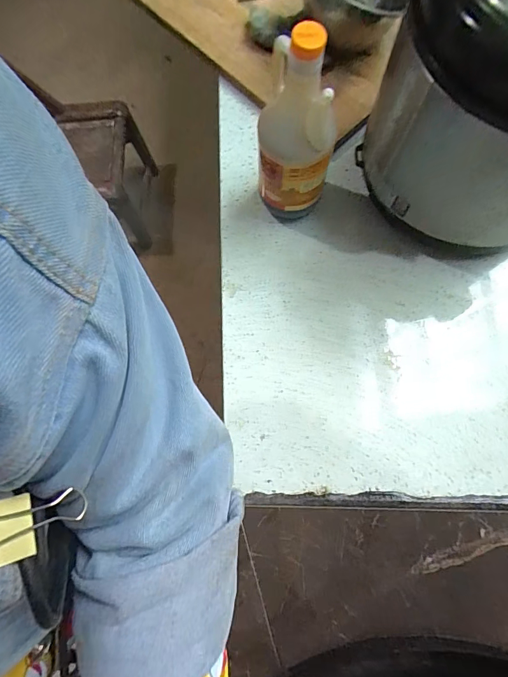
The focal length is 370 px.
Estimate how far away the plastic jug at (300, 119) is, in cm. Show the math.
Edge pixels: (299, 22), (298, 218)
Real size ≈ 21.7 cm
Apparent size = √((299 - 298)² + (218 - 22)²) = 196 px
Depth = focal length × real size / apparent size = 370 × 21.7 / 196 = 41.0 cm
